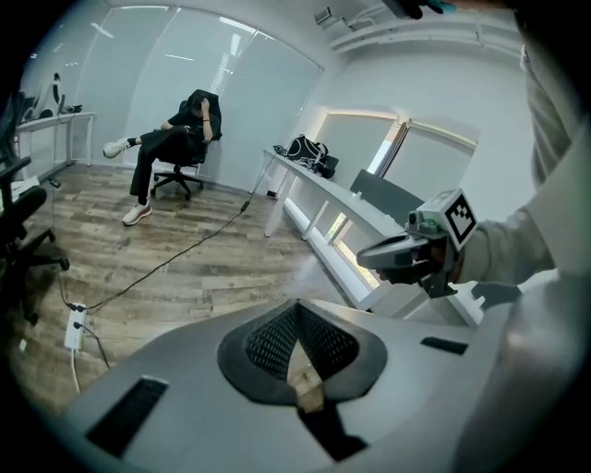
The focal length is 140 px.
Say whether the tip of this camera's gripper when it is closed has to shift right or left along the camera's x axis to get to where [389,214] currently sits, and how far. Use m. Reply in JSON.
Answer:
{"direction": "right", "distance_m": 0.744}

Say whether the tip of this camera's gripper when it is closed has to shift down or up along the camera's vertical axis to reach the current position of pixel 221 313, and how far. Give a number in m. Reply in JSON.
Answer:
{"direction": "down", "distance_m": 0.376}

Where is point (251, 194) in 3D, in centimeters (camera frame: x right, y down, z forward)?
(-69.3, -66.4, 217.9)

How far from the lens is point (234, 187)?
209.5 cm

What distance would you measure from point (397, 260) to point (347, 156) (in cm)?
176.9

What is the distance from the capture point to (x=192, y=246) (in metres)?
0.90

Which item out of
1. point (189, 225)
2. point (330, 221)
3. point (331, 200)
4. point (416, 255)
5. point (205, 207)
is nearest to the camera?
point (416, 255)

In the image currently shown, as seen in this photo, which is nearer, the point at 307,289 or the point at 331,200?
the point at 331,200

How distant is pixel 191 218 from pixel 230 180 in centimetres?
115.8

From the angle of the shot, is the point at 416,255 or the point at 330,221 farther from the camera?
the point at 330,221

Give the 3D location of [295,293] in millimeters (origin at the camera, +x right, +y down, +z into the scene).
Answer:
(8, 444, 1009)

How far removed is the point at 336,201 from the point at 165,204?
4.948 feet

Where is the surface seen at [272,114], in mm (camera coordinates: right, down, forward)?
(-305, -1750, 1628)

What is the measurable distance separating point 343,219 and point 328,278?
730mm

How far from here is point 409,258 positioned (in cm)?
16.7

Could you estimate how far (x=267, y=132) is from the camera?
1776mm

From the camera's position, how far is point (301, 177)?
3.154 feet

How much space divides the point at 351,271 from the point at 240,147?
2248mm

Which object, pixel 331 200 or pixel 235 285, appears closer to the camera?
pixel 331 200

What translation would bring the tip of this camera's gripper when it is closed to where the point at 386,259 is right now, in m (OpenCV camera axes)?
(0.131, -0.017, 0.075)

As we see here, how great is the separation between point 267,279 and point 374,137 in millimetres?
1824

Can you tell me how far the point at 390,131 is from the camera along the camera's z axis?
3.610 feet

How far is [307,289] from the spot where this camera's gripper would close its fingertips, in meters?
1.07

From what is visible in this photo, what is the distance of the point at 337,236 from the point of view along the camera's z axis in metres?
1.70

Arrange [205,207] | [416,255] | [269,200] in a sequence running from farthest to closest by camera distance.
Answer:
[269,200]
[205,207]
[416,255]

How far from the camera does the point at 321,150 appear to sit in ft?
4.79

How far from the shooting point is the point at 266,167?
6.606 ft
